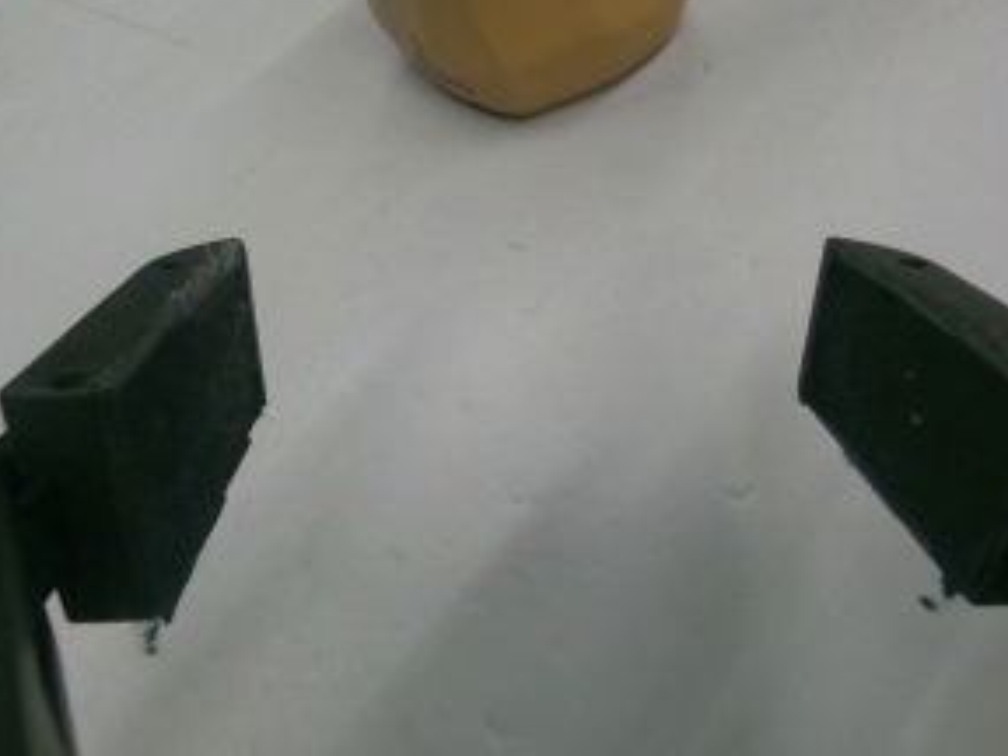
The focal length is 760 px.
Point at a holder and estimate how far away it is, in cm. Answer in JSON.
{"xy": [523, 5], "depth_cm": 16.4}
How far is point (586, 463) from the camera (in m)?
0.132
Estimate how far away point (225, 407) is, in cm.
9.7
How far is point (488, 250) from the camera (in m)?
0.166
